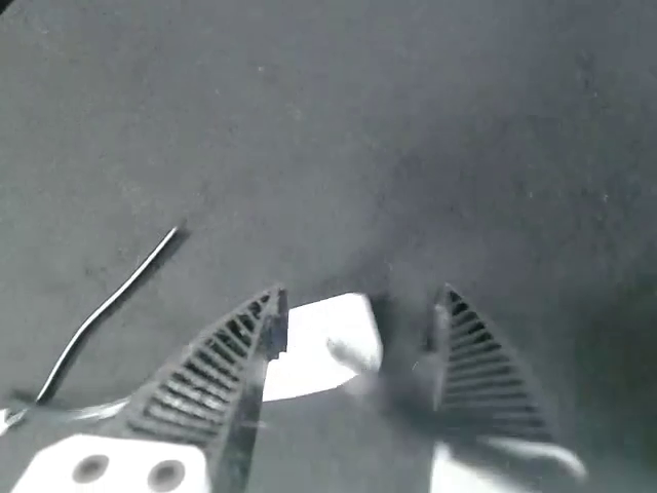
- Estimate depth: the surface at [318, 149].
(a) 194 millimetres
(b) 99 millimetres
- a
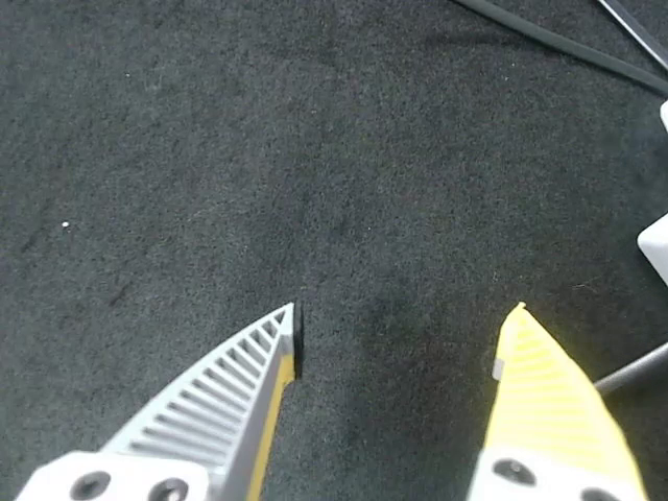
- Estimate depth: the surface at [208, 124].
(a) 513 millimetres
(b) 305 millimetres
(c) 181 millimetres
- c
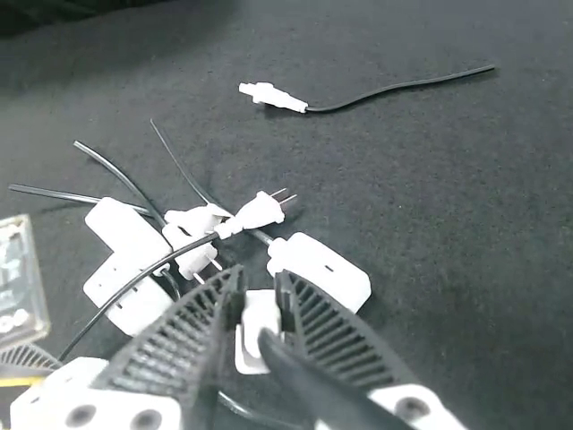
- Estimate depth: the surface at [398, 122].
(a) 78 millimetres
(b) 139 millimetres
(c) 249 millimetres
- c
